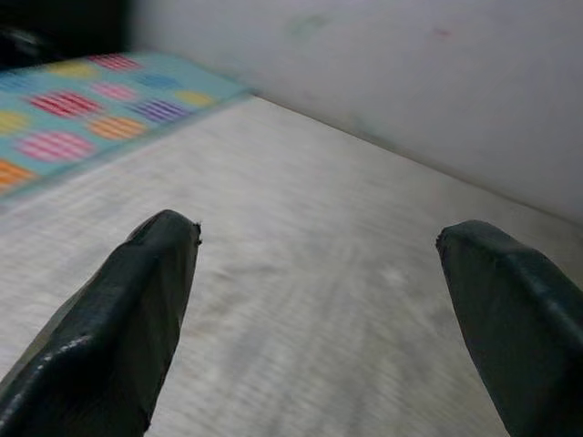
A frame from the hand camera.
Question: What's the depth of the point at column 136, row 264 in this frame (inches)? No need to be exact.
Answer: About 3 inches.

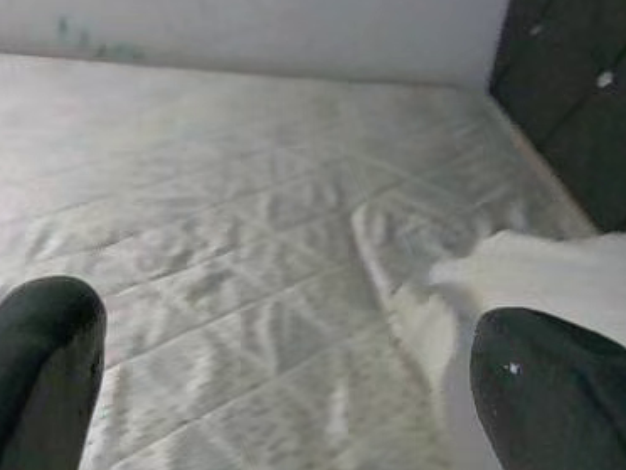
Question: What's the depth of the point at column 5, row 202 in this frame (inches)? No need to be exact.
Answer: About 33 inches.

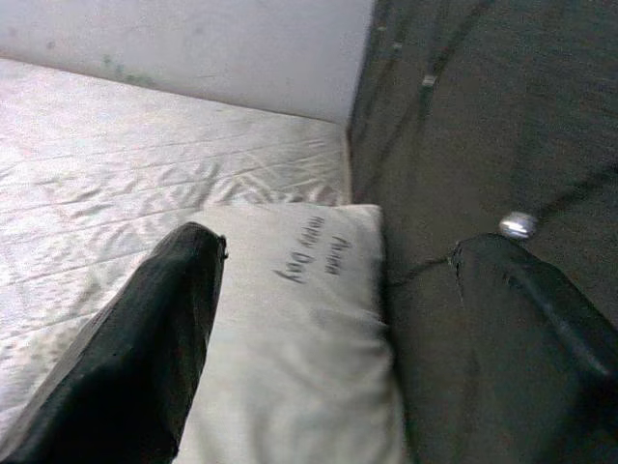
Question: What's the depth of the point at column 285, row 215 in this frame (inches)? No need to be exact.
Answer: About 22 inches.

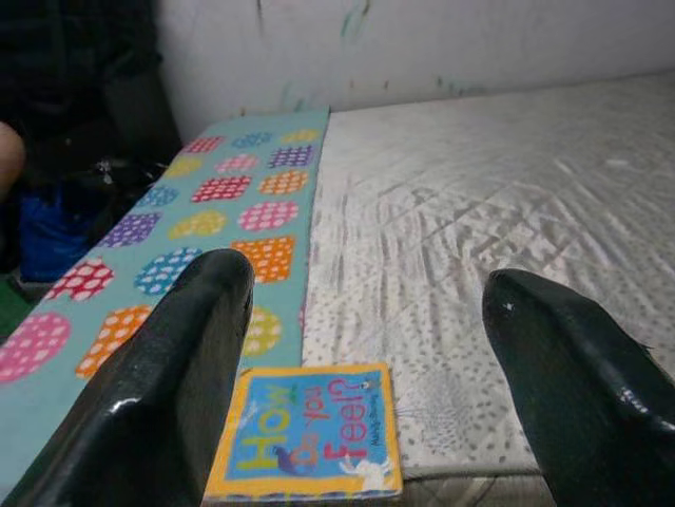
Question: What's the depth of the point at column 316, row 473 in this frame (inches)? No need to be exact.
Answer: About 17 inches.

